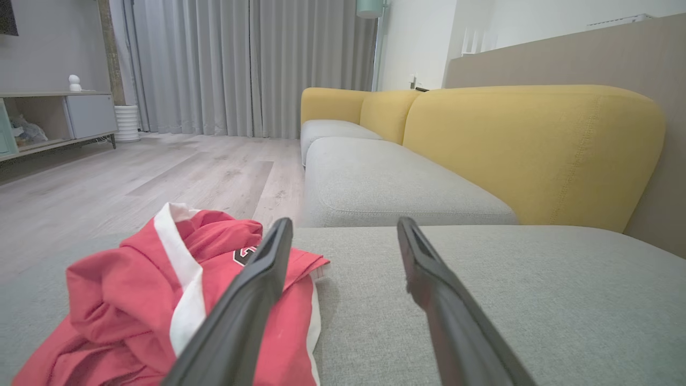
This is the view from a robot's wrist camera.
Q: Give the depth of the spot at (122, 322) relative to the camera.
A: About 0.168 meters.
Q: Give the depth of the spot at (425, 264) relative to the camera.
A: About 0.080 meters.
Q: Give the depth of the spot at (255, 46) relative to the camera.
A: About 3.098 meters.
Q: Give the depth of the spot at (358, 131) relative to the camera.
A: About 1.950 meters.
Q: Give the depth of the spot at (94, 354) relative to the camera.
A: About 0.158 meters.
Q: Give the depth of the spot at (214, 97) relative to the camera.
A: About 3.208 meters.
